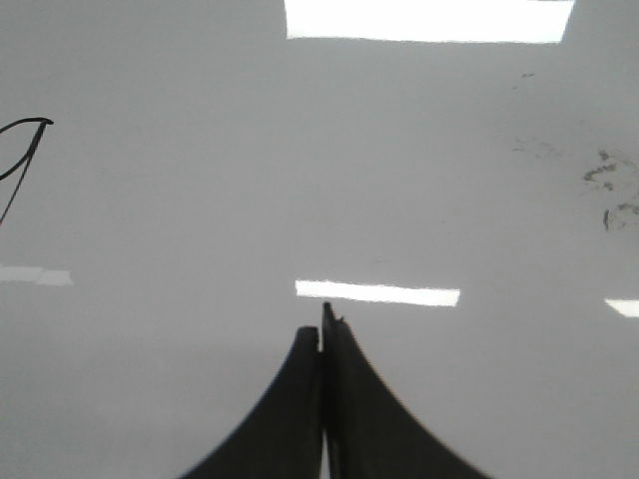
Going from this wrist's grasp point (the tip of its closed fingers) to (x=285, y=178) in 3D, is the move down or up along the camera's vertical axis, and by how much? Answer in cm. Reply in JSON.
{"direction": "up", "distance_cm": 6.8}

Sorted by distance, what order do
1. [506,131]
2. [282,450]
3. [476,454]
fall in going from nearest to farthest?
[282,450] < [476,454] < [506,131]

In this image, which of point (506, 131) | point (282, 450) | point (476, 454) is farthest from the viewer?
point (506, 131)

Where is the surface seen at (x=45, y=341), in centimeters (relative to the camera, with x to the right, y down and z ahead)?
(-18.6, 7.8, 34.0)

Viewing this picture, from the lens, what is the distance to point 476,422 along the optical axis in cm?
32.2

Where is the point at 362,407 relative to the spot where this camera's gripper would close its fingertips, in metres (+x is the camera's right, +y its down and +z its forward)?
(0.004, -0.003, -0.038)

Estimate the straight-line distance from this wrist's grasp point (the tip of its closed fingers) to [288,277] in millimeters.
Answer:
227

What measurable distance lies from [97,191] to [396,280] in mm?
224

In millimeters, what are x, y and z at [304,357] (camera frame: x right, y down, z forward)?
(-2, 25, 95)

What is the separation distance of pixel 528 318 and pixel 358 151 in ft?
0.536

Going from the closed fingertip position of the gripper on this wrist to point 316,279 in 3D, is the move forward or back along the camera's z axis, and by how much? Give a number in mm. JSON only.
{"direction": "forward", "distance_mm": 225}

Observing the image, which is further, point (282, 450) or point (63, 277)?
point (63, 277)

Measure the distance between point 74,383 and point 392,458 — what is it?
0.329 m

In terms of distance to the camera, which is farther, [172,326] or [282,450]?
[172,326]

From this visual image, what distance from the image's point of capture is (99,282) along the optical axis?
0.346 metres

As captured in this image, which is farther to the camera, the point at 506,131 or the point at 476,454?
the point at 506,131

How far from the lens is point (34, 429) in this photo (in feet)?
1.082

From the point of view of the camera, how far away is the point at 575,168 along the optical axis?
1.144 feet

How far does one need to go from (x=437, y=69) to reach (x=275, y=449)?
347 millimetres

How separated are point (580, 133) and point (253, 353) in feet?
0.911

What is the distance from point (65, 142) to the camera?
36.6cm

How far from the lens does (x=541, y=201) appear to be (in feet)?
1.134

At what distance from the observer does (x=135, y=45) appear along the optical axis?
0.378 meters

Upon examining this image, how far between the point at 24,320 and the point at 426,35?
1.161ft

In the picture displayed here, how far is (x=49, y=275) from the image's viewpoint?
1.142 feet

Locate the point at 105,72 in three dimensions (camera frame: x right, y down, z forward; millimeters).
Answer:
(-160, -118, 375)

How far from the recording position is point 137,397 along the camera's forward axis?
1.088 feet
